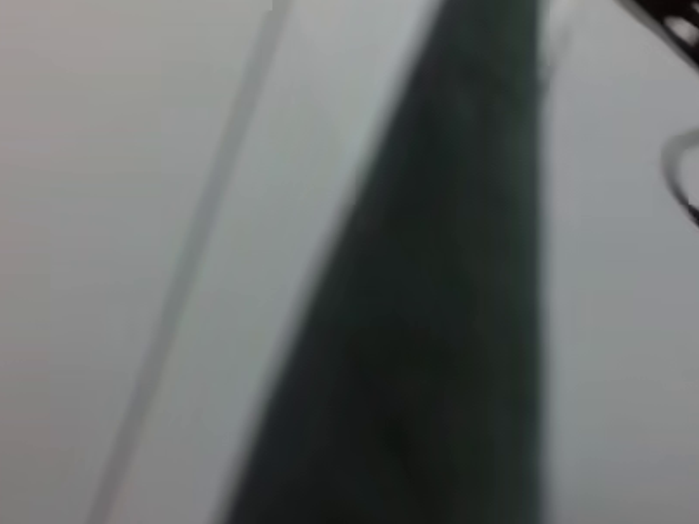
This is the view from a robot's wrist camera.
Let me know the depth of the spot at (675, 490).
Answer: 77.2 cm
Let me know the depth of the spot at (203, 106).
Answer: 57.8 cm
Let me know the depth of the spot at (63, 379).
Answer: 51.4 cm
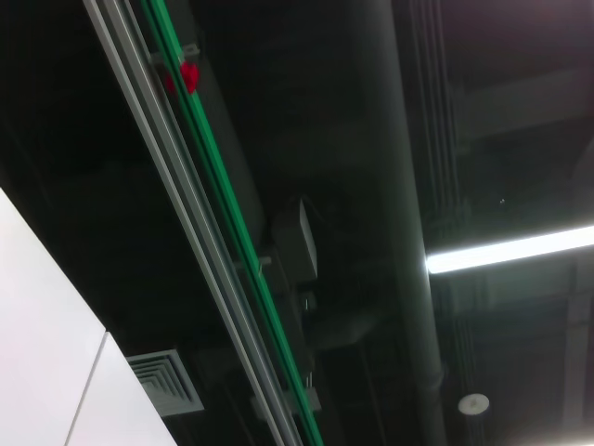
Let me know the depth of the green rail seen at (233, 233).
Answer: 231.3 cm
Let me know the depth of the spot at (317, 124).
Answer: 241.8 cm
Let me know the depth of the spot at (56, 326).
Answer: 73.1 cm
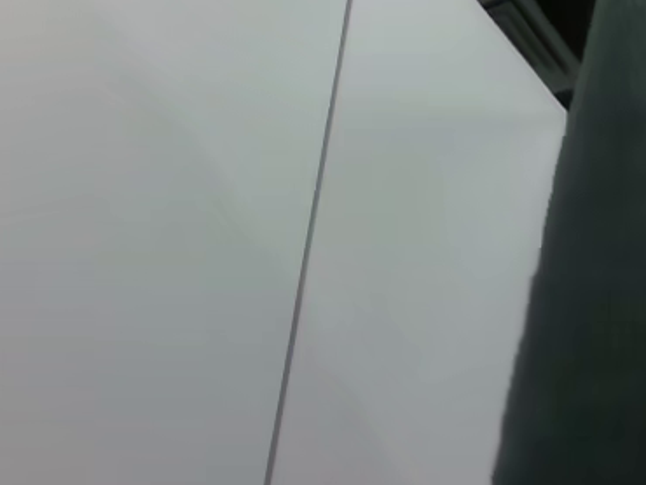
Let me know the depth of the spot at (168, 283).
Answer: 59.5 cm
Let me know the depth of the spot at (486, 355).
Answer: 84.7 cm
Let me know the depth of the spot at (147, 252).
Answer: 58.9 cm
